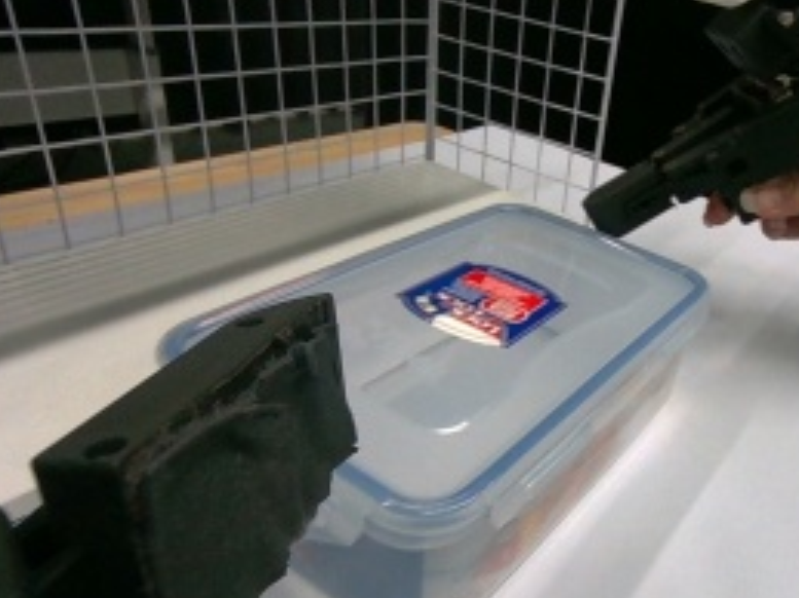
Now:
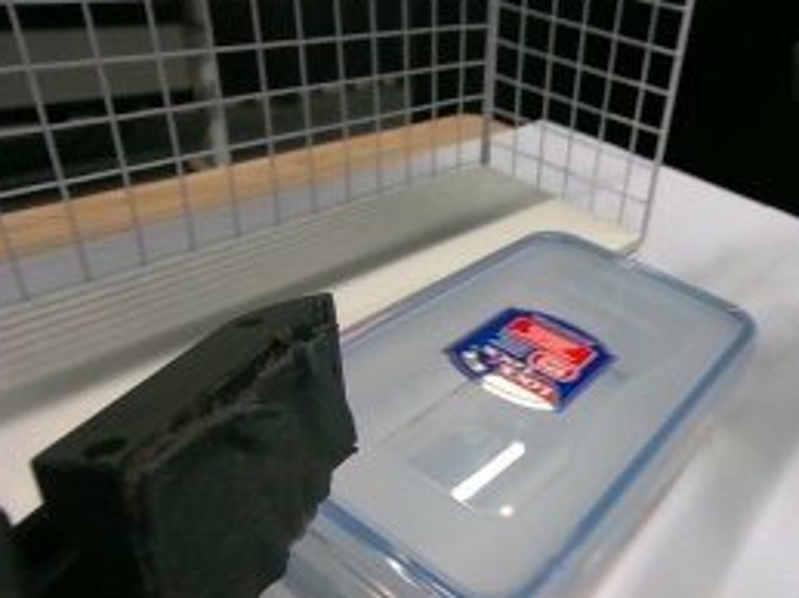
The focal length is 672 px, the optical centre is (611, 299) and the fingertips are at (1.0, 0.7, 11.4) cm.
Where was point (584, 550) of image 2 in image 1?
[524, 463]
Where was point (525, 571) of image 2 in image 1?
[465, 478]
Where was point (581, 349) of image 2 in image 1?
[533, 297]
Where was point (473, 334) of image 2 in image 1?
[427, 282]
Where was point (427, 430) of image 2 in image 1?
[376, 358]
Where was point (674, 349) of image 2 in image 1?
[626, 301]
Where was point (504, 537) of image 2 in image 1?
[446, 449]
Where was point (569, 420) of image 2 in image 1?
[516, 354]
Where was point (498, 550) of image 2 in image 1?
[439, 459]
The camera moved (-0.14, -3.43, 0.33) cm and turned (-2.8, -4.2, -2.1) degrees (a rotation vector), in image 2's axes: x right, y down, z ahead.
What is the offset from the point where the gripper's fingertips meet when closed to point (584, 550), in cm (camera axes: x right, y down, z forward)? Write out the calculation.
In image 1: (524, 463)
Lens distortion: small
With the camera's turn undone = (524, 463) rotated by (2.8, 4.2, 2.1) degrees = (569, 425)
Disparity in y = 425 - 550 = -125 px
Pixels from centre = 425 - 299 = 126 px
Depth = (focal length * move down - pixels from centre * move ahead) / disparity = (672 * (-3.43) - 126 * 0.33) / (-125) = (-2304.96 - 41.58) / (-125) = -2346.54 / (-125) = 18.8 cm
Right of the camera = (x - centre x) * depth / focal length = (584 - 611) * 18.8 / 672 = -0.8 cm
Down from the camera = (y - centre y) * depth / focal length = (550 - 299) * 18.8 / 672 = 7.0 cm
From the fingertips = (right, down, depth) - fingertips = (-0.8, 7.0, 18.8) - (1.0, 0.7, 11.4) = (-1.8, 6.3, 7.4) cm
Between the fingers? no
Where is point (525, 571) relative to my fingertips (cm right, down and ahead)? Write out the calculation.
In image 1: (465, 478)
Lens distortion: small
With the camera's turn undone = (465, 478) rotated by (2.8, 4.2, 2.1) degrees = (512, 437)
Disparity in y = 437 - 571 = -134 px
Pixels from centre = 437 - 299 = 138 px
Depth = (focal length * move down - pixels from centre * move ahead) / disparity = (672 * (-3.43) - 138 * 0.33) / (-134) = (-2304.96 - 45.54) / (-134) = -2350.5 / (-134) = 17.5 cm
Right of the camera = (x - centre x) * depth / focal length = (525 - 611) * 17.5 / 672 = -2.2 cm
Down from the camera = (y - centre y) * depth / focal length = (571 - 299) * 17.5 / 672 = 7.1 cm
From the fingertips = (right, down, depth) - fingertips = (-2.2, 7.1, 17.5) - (1.0, 0.7, 11.4) = (-3.2, 6.4, 6.1) cm
Between the fingers? no
